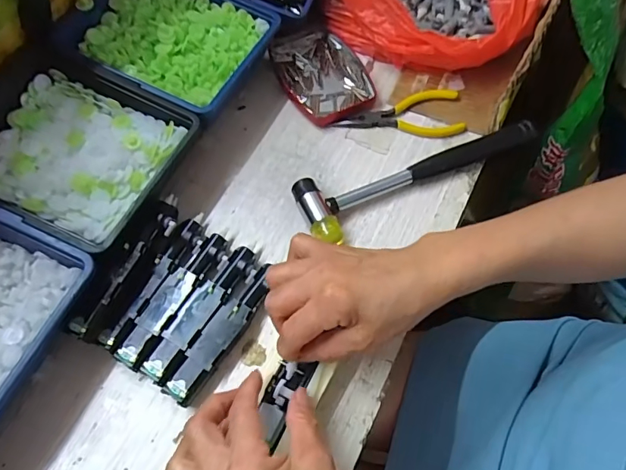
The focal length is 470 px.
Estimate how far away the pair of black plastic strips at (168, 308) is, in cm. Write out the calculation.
Edges: (217, 234), (121, 361)
True span: about 12.5 cm
Span in the image = sqrt((217 - 121)^2 + (361 - 234)^2) = 159 px
Distance = focal length * true span / span in the image = 470 * 12.5 / 159 = 36.9 cm
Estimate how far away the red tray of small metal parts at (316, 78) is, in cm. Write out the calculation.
Edges: (301, 31), (345, 119)
True span: about 10.1 cm
Span in the image = sqrt((345 - 301)^2 + (119 - 31)^2) = 98 px
Distance = focal length * true span / span in the image = 470 * 10.1 / 98 = 48.4 cm
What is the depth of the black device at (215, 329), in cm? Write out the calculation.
Edges: (269, 265), (168, 394)
True span: about 12.4 cm
Span in the image = sqrt((269 - 168)^2 + (394 - 265)^2) = 164 px
Distance = focal length * true span / span in the image = 470 * 12.4 / 164 = 35.5 cm
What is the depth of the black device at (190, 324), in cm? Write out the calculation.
Edges: (247, 247), (149, 376)
True span: about 12.5 cm
Span in the image = sqrt((247 - 149)^2 + (376 - 247)^2) = 162 px
Distance = focal length * true span / span in the image = 470 * 12.5 / 162 = 36.3 cm
